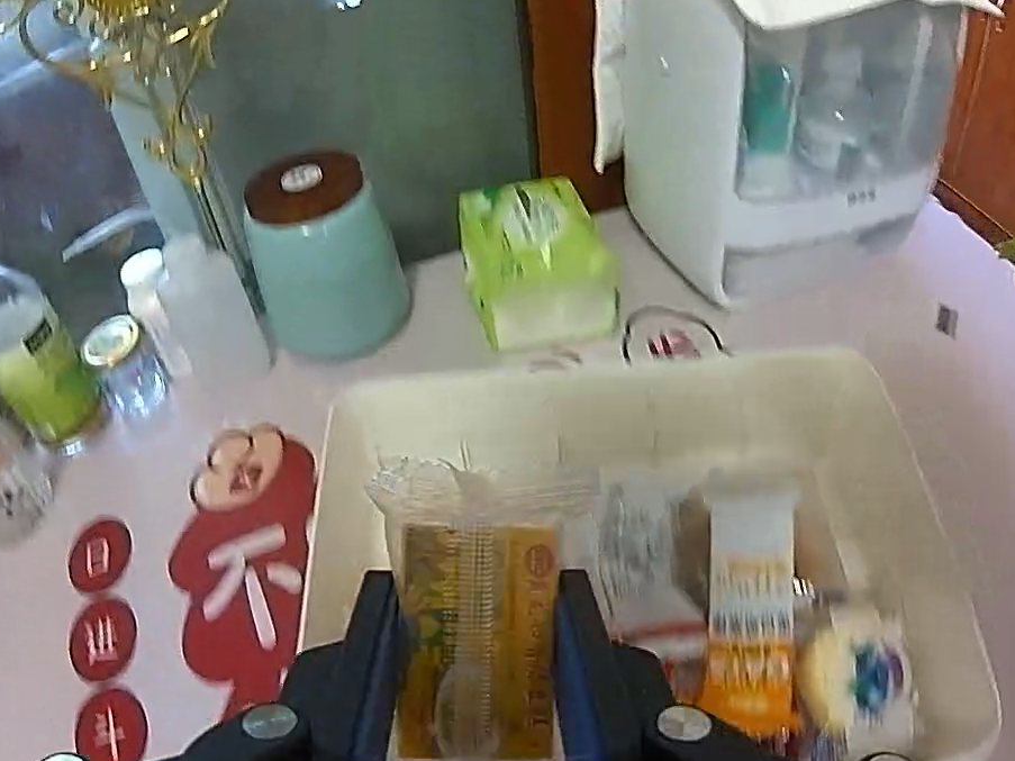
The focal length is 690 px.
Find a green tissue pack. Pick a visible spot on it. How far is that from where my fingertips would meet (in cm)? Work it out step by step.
Where the fingertips would meet: pixel (461, 599), depth ≈ 13.1 cm
Green tissue pack: pixel (536, 265), depth ≈ 47.6 cm
Forward = object depth − fingertip depth = 47.6 − 13.1 = 34.5 cm
Right of the fingertips ≈ 5.2 cm
Down from the fingertips ≈ -14.3 cm
Straight-line distance = √(forward² + right² + down²) = √(34.5² + 5.2² + (-14.3)²) = 37.7 cm
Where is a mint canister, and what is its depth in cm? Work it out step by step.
Pixel: (323, 265)
Edges: (256, 277), (391, 236)
Size in the image = √((391 − 256)² + (277 − 236)²) = 141 px
Real size ≈ 10.3 cm
Distance = focal length × real size / size in the image = 690 × 10.3 / 141 = 50.4 cm
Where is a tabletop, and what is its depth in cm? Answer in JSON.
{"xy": [19, 670], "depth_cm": 38.2}
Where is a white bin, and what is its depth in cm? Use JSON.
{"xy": [861, 454], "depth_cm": 36.6}
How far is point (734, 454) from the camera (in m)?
0.426
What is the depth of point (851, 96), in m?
0.409
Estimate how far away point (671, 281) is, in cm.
54.8
